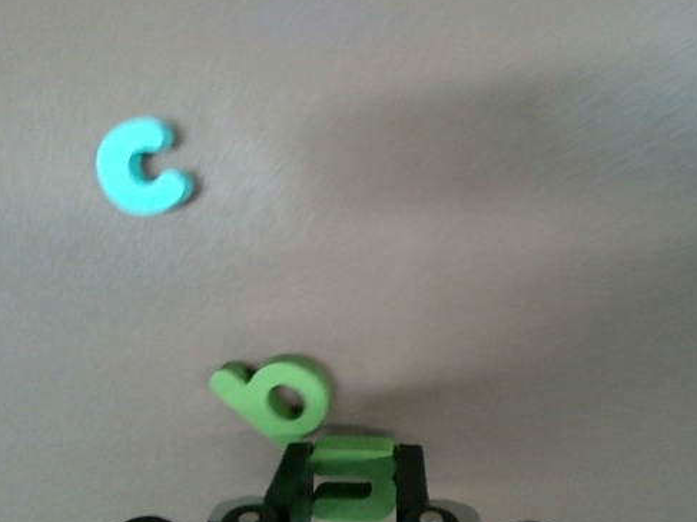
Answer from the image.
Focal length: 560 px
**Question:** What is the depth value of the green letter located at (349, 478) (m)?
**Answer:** That's 0.165 meters.

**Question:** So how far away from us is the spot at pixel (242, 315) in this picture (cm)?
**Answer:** I'd estimate 16.6 centimeters.

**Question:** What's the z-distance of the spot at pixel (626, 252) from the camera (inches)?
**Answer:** Looks like 6.0 inches.

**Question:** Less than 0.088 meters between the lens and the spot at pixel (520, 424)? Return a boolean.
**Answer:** False

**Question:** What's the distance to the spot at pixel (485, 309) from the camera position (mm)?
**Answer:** Looks like 159 millimeters.

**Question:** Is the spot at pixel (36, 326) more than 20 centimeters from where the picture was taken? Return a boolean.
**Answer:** False

